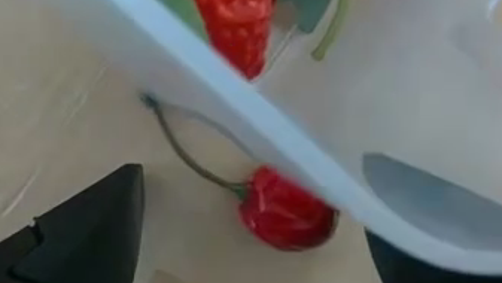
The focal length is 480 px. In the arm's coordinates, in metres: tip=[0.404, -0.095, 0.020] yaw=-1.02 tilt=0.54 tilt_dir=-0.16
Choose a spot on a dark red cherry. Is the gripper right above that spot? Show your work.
Dark red cherry: at (288, 209)
Spot straight below the gripper: (254, 185)
Gap right in the image ~ 0.006 m
Gap up in the image ~ -0.005 m
Image right, in the arm's axes = (cos(yaw), sin(yaw)) = (cos(-1.02), sin(-1.02)) = (0.523, -0.852)
Image up, in the arm's axes = (-sin(yaw), cos(yaw)) = (0.852, 0.523)
Move = gap right * image right + gap up * image up = 0.006 * (0.523, -0.852) + (-0.005) * (0.852, 0.523) = (-0.001, -0.008) m
Goal = tip + move = (0.404, -0.095) + (-0.001, -0.008) = (0.403, -0.103) m
Length of the move = sqrt((-0.001)**2 + (-0.008)**2) = 0.008 m
Lined up (within 0.02 m)? 0.008 < 0.02, so yes
